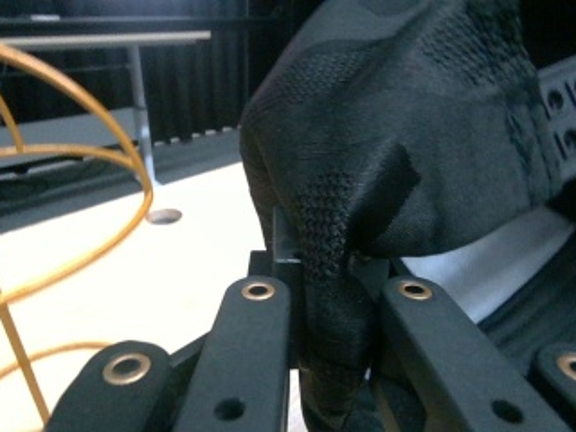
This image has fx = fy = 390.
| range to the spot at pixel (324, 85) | 8.2 cm |
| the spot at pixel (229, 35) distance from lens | 242.0 cm |
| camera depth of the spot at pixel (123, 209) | 54.3 cm |
